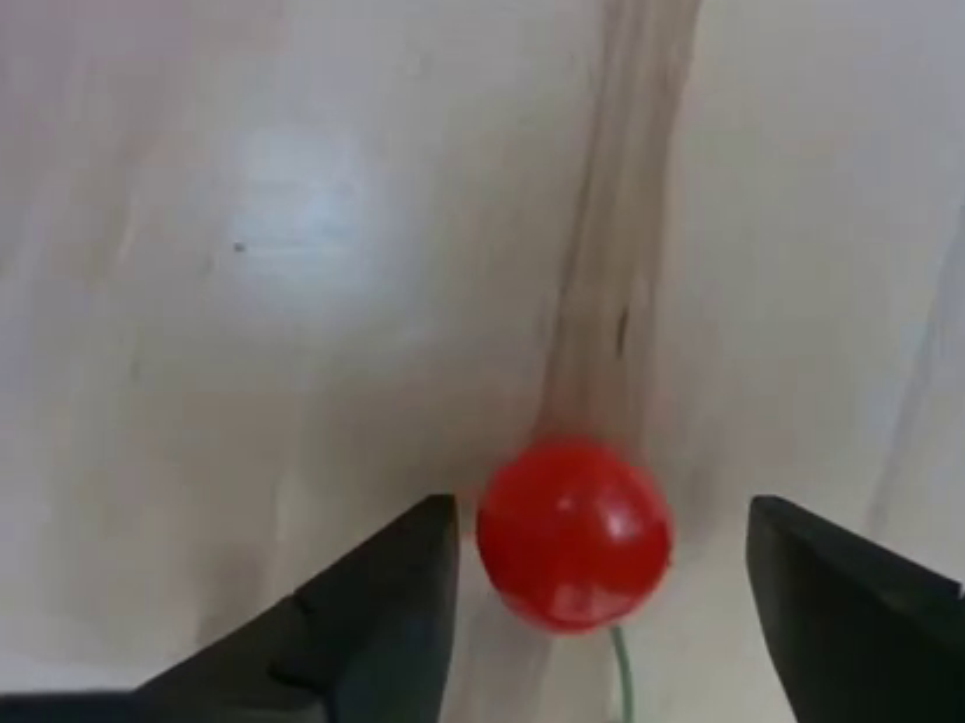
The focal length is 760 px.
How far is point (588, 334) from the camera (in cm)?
11.0
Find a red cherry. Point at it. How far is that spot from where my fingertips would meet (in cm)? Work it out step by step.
Where the fingertips would meet: pixel (625, 529), depth ≈ 10.9 cm
Red cherry: pixel (574, 535), depth ≈ 9.6 cm
Ahead = object depth - fingertip depth = 9.6 - 10.9 = -1.3 cm
Right of the fingertips ≈ -0.8 cm
Down from the fingertips ≈ -0.1 cm
Distance = √(ahead² + right² + down²) = √((-1.3)² + (-0.8)² + (-0.1)²) = 1.5 cm
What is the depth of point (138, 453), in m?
0.11
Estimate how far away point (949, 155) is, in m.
0.11
